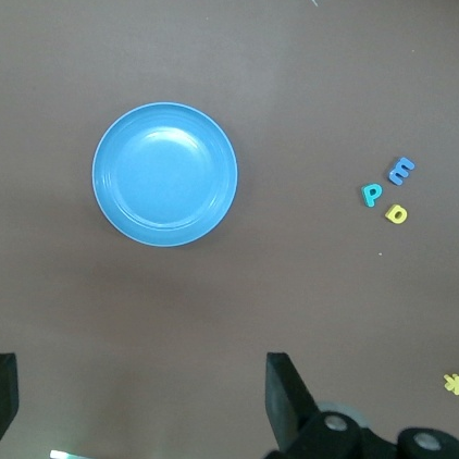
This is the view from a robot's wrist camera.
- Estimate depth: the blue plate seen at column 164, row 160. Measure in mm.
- Roughly 588 mm.
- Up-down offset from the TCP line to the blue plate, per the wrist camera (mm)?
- I'd say 84 mm up.
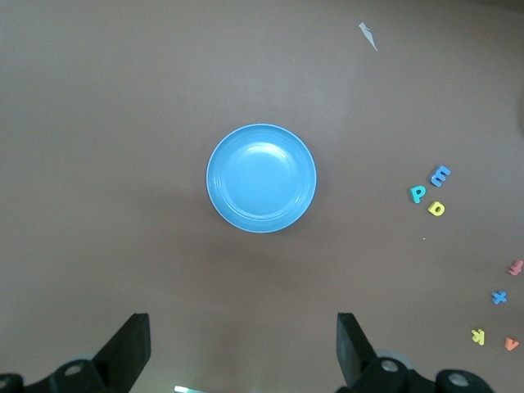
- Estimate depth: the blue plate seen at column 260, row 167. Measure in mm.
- Roughly 584 mm.
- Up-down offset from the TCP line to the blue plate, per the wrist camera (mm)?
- I'd say 85 mm up.
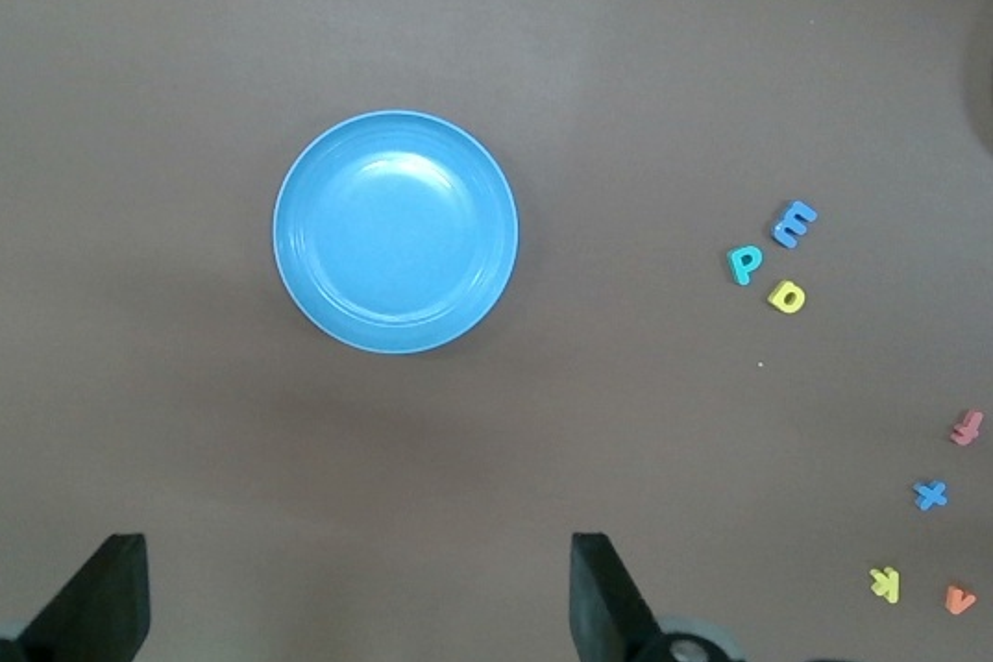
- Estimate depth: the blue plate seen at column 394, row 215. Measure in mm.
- Roughly 594 mm.
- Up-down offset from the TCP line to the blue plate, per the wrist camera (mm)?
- I'd say 76 mm up.
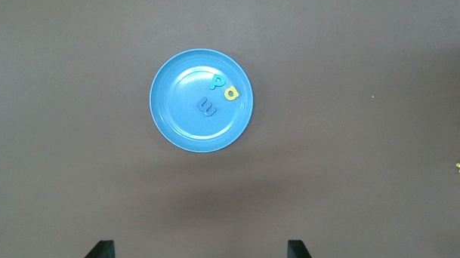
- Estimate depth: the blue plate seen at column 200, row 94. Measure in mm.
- Roughly 574 mm.
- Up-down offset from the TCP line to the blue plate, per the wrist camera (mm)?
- I'd say 107 mm up.
